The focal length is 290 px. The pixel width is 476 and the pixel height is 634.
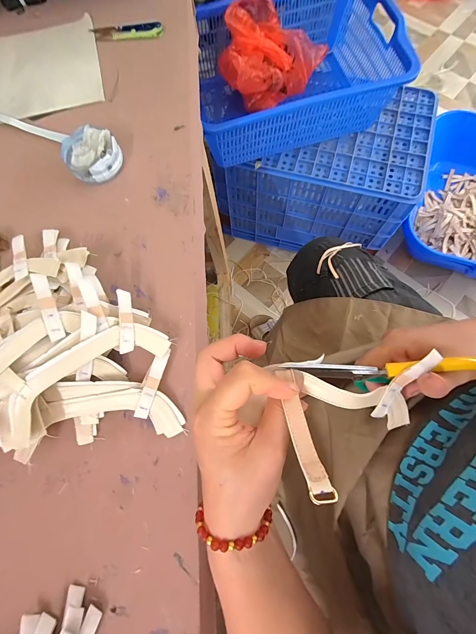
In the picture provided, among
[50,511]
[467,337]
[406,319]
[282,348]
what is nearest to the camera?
[467,337]

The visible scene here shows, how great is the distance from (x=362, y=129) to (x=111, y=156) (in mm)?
706

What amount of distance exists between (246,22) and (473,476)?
3.119 ft

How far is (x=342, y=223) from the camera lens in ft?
2.970

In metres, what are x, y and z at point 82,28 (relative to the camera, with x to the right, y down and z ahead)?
(-0.251, -0.466, 0.470)

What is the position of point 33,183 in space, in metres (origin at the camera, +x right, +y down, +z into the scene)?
(-0.275, -0.180, 0.392)

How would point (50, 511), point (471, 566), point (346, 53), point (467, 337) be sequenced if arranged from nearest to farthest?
point (471, 566) → point (467, 337) → point (50, 511) → point (346, 53)

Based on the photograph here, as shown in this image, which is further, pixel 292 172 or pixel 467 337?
pixel 292 172

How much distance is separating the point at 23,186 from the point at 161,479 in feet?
1.349

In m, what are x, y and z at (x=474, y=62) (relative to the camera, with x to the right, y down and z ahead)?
(1.062, -1.144, 1.309)

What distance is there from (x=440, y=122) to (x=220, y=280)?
37.54 inches

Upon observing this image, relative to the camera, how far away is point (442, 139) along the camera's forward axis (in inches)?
41.24

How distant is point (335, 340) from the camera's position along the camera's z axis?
0.474 meters

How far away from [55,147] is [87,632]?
0.546 meters

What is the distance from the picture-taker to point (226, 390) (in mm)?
184

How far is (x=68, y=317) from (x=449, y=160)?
138.8 cm

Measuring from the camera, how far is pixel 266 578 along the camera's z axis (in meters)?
0.193

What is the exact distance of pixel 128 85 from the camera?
0.436 metres

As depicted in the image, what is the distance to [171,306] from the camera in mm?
342

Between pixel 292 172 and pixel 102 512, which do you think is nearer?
pixel 102 512

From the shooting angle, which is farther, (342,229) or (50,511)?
(342,229)

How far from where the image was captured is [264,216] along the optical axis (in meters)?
0.974

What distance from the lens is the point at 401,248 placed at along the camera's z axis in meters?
1.106
